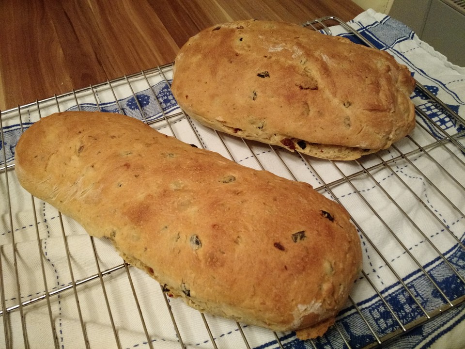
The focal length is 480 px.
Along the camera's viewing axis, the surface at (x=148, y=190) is 380mm out.
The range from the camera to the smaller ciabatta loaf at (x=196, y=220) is 361mm.
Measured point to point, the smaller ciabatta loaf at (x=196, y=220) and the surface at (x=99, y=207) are 85mm apart.
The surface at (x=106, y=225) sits 382mm from the camera.
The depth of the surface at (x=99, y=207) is 386mm.
